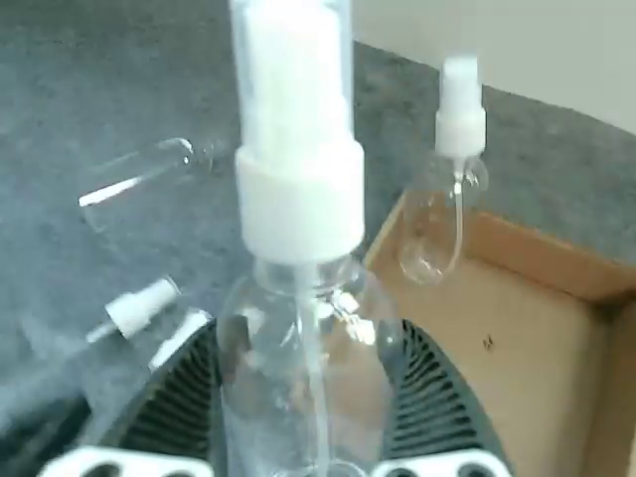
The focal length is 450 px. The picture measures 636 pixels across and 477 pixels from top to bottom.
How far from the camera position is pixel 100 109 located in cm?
39.1

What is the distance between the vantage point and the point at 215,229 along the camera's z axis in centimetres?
32.0

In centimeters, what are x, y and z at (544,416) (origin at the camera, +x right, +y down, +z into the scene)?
(11.8, 9.7, 24.6)

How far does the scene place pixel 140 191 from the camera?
1.117ft

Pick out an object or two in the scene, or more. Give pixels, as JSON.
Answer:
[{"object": "clear bottle", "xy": [298, 368]}]

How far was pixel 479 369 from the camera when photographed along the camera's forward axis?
0.262 m

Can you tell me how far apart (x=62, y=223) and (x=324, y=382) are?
0.308 meters

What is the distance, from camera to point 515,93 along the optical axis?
0.388 m

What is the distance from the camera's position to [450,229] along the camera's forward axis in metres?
0.258

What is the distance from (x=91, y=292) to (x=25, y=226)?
0.276 ft

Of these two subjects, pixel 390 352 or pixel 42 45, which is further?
pixel 42 45

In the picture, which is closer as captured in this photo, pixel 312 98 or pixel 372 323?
pixel 312 98

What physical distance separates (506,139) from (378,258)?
0.563ft

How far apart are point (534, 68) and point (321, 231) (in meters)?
0.360

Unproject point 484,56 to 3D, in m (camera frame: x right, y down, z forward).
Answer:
(0.131, -0.154, 0.379)

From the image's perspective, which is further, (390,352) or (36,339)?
(36,339)

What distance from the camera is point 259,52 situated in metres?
0.068

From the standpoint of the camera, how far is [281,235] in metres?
0.077
